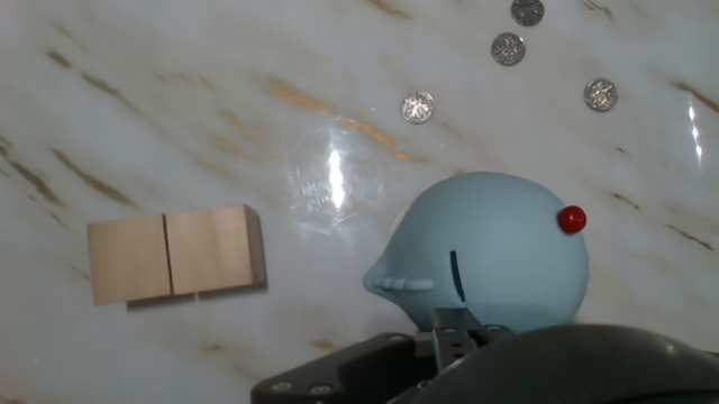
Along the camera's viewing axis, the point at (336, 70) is 37cm out.
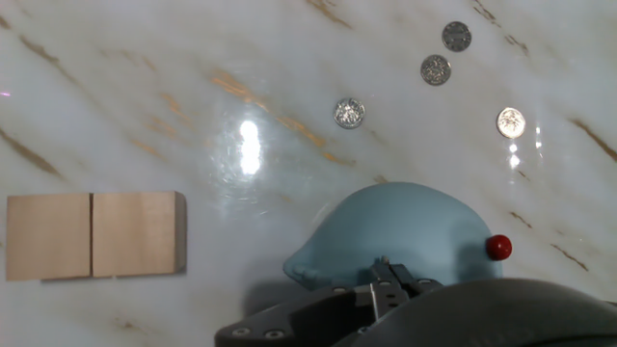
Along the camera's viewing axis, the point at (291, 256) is 32cm out.
